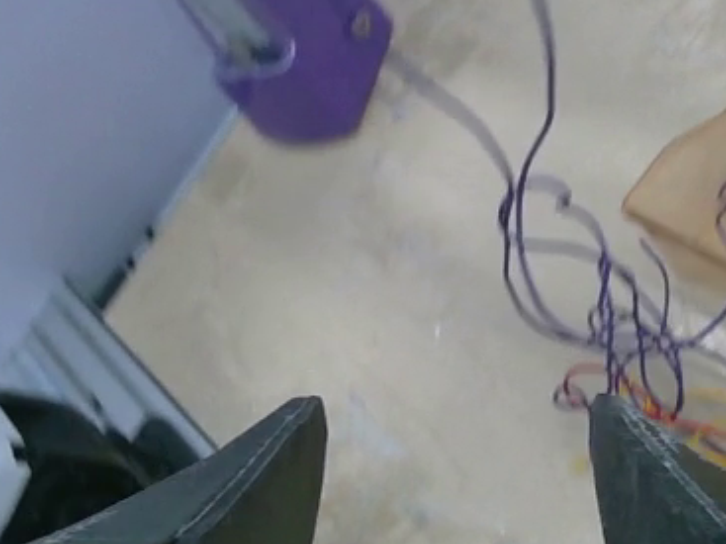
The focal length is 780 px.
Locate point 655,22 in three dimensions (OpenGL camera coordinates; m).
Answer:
(0.168, 0.144, -0.439)

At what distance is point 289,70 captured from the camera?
0.51 m

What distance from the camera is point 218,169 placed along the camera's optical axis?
632 mm

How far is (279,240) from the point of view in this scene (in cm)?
55.8

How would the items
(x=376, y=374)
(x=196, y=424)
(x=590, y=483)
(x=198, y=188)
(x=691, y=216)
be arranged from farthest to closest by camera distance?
1. (x=198, y=188)
2. (x=196, y=424)
3. (x=376, y=374)
4. (x=590, y=483)
5. (x=691, y=216)

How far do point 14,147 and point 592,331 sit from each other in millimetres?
460

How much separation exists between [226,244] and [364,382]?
18.3cm

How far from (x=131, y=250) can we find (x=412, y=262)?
31.1 cm

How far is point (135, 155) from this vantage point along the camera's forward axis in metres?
0.68

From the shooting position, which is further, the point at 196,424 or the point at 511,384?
the point at 196,424

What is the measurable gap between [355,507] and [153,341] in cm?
23.6

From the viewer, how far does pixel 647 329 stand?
36.9 cm

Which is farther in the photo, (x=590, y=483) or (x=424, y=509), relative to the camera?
(x=424, y=509)

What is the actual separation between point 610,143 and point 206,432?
31.5cm

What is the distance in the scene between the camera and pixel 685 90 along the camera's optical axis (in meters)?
0.41

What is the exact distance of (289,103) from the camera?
0.54m

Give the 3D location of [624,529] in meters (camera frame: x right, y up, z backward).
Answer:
(0.039, -0.039, -0.112)

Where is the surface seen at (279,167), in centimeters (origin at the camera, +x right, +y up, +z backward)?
(-5.9, 7.6, -58.9)

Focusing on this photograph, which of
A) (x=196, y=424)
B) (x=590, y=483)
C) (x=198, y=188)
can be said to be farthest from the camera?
(x=198, y=188)

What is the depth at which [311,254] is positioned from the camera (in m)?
0.53

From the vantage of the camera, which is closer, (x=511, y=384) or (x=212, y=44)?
(x=511, y=384)

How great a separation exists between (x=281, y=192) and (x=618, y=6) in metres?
0.26

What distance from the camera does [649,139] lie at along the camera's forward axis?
411 millimetres
